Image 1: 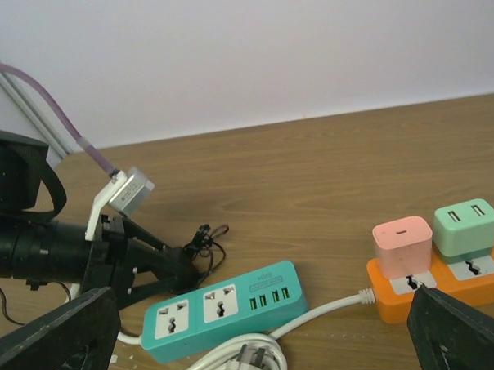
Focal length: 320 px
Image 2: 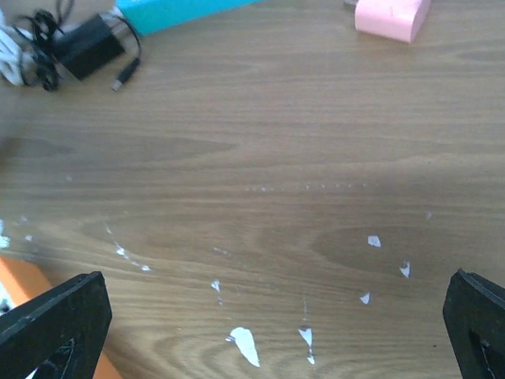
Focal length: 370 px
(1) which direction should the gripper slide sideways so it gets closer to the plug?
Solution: Right.
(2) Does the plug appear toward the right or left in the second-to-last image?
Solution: Right.
